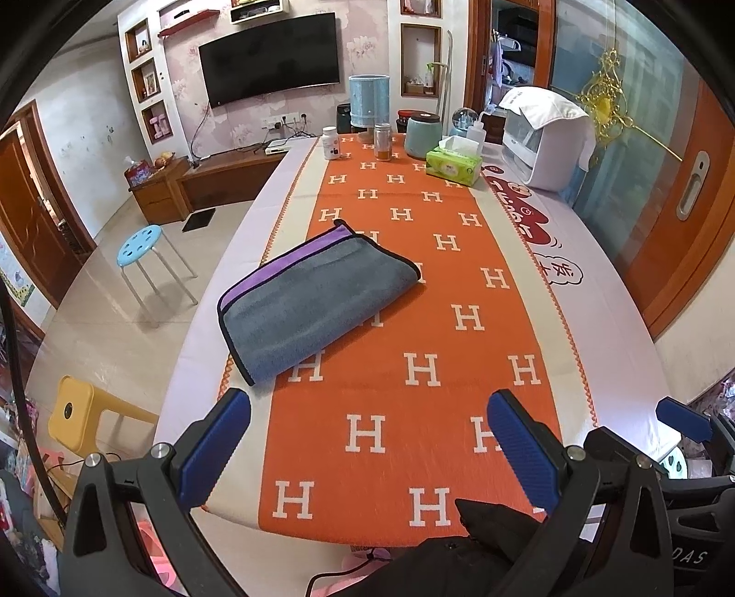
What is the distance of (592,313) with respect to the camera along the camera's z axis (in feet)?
1.292

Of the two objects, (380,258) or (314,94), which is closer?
(380,258)

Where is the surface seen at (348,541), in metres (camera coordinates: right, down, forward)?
(-0.019, 0.245, 0.227)

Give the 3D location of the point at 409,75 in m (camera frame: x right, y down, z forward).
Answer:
(0.323, -1.735, 1.522)

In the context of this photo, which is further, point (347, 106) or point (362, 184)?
point (347, 106)

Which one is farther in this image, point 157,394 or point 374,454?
point 157,394

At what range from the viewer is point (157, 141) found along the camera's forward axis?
170.8cm

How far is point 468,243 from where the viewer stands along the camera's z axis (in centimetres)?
50.4

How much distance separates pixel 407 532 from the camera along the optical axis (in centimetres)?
23.1

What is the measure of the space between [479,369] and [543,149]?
2.062 feet

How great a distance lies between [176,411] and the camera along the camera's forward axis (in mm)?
316

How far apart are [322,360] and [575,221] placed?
72.2cm

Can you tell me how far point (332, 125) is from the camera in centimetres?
191.2

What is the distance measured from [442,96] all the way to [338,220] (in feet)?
6.021

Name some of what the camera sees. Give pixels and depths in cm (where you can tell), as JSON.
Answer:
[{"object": "teal jar", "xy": [423, 137], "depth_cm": 69.2}, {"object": "white appliance", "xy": [542, 143], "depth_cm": 53.1}, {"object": "blue cylinder", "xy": [369, 101], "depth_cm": 71.7}, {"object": "green tissue box", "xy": [454, 166], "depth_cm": 62.6}, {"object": "yellow stool", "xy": [78, 413]}, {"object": "blue stool", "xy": [140, 241], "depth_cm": 108.3}]

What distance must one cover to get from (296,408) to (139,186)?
8.415 feet

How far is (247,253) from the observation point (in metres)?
0.508

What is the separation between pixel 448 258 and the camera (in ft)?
1.571
